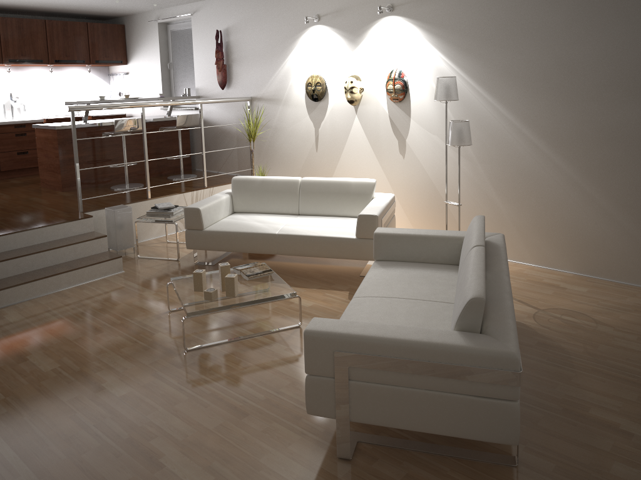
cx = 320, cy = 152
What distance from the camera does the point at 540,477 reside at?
89.1 inches

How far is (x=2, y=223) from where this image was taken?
16.6ft

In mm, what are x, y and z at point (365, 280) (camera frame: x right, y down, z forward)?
(290, 818, 3503)

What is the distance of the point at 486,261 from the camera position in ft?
10.5

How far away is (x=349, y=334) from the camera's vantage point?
2.33 meters

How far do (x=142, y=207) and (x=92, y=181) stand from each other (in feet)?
4.24

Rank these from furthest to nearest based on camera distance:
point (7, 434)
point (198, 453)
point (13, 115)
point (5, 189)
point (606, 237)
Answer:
point (13, 115), point (5, 189), point (606, 237), point (7, 434), point (198, 453)

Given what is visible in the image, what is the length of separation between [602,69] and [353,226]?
2.35 meters

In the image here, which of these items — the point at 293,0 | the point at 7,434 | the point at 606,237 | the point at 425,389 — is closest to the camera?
the point at 425,389

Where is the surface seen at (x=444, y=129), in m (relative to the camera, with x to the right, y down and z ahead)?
(1.18, -0.22, 5.22)

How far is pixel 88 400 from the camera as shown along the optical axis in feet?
9.58

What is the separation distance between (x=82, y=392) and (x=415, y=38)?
13.2 feet

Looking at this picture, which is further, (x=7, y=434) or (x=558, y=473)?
(x=7, y=434)

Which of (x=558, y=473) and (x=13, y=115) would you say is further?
(x=13, y=115)

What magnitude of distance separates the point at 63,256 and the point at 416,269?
10.2ft

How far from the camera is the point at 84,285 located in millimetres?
4644

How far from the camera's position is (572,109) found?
4.43 metres

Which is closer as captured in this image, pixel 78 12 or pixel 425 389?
pixel 425 389

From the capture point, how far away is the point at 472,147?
504 centimetres

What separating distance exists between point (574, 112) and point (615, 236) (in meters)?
1.03

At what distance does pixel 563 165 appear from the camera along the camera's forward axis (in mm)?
4526

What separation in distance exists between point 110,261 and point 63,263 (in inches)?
15.2

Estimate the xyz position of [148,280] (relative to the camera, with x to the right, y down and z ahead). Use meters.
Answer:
(-1.49, 1.11, 4.73)
